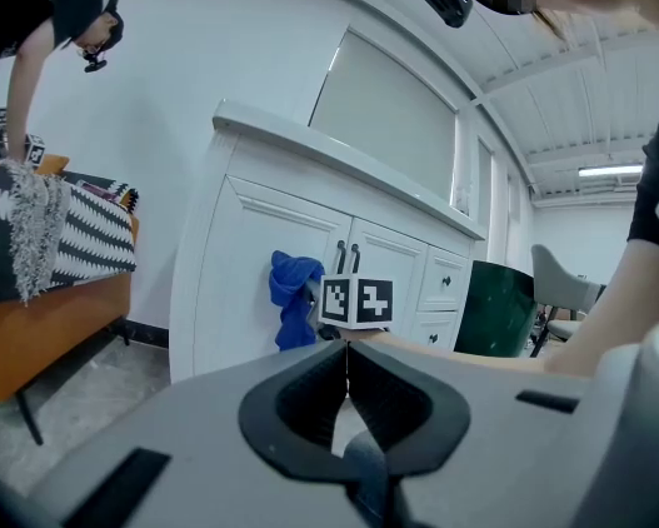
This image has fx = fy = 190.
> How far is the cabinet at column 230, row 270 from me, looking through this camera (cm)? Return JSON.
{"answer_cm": 34.4}
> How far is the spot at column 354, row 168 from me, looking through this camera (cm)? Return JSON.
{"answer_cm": 38.4}
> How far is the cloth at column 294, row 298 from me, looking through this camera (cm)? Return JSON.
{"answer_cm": 35.0}
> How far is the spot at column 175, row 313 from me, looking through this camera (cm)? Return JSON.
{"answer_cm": 30.5}
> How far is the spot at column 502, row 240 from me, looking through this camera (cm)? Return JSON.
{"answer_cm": 194.7}
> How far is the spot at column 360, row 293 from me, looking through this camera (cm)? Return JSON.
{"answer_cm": 21.1}
